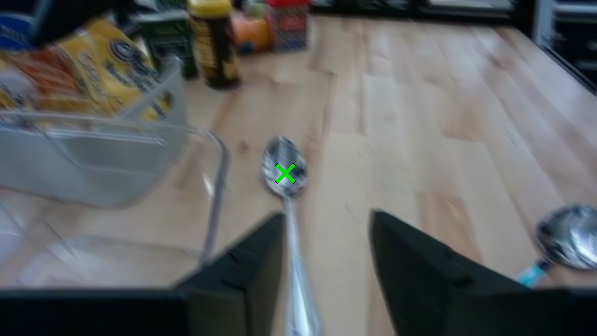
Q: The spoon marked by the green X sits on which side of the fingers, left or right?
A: left
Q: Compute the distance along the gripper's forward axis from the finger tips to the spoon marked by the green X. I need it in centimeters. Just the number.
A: 15.6
